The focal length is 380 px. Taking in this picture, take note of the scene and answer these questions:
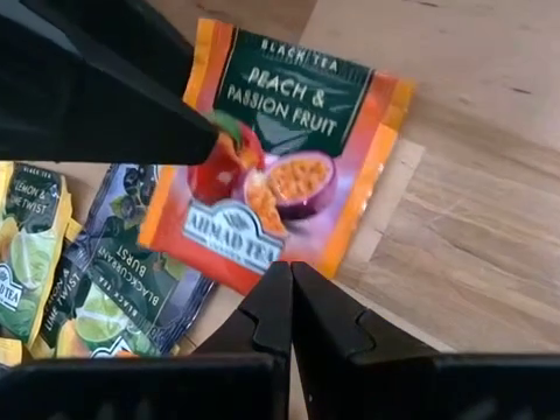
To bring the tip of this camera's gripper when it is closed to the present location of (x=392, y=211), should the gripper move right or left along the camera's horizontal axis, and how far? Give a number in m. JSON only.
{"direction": "right", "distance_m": 0.026}

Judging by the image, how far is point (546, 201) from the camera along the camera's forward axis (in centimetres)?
9.1

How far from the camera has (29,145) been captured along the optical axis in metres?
0.09

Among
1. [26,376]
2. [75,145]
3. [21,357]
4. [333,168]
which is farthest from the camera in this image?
[21,357]

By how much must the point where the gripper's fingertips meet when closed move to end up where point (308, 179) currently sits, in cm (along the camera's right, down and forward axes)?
(0.4, -2.8, 0.3)

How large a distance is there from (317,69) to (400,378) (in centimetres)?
9.2

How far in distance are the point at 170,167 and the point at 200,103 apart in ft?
0.08

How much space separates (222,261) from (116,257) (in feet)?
0.17

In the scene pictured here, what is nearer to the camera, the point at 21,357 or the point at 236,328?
the point at 236,328

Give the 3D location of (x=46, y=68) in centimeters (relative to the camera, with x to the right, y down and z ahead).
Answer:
(-4.9, -3.0, 7.6)

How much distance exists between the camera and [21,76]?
0.251 feet

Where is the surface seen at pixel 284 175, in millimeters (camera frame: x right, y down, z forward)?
(1, -10, 115)

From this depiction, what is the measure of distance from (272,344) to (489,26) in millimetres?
95

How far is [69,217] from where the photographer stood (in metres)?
0.16

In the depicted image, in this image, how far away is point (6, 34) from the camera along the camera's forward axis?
7.0 centimetres

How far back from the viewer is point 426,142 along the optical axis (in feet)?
0.34

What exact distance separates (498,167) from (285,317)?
2.59 inches

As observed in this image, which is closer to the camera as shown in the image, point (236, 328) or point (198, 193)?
point (236, 328)

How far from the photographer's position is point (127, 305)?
0.454 feet

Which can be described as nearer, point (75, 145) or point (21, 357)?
point (75, 145)

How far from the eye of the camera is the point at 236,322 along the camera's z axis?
0.07 m

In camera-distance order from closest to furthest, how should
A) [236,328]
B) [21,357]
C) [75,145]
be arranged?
[236,328]
[75,145]
[21,357]

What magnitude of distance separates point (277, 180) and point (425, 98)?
0.05 metres

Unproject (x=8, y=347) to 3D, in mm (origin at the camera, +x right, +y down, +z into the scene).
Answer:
(-121, 61, 160)

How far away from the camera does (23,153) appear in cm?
8.7

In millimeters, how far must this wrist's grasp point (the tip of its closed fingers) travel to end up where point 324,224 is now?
17

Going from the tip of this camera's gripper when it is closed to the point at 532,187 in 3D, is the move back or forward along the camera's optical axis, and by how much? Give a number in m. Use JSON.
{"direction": "back", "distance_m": 0.018}
